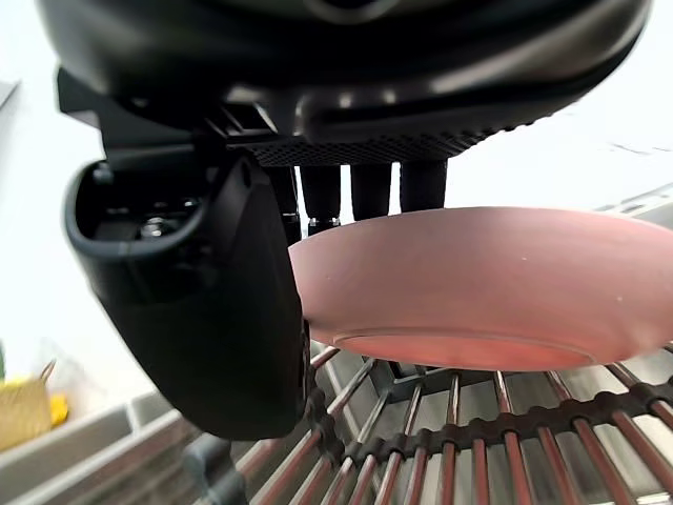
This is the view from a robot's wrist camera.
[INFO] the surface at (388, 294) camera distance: 8 cm
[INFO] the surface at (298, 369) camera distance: 7 cm
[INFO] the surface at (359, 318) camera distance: 9 cm
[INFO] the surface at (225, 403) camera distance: 6 cm
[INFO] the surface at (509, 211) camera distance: 7 cm
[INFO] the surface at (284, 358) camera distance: 6 cm
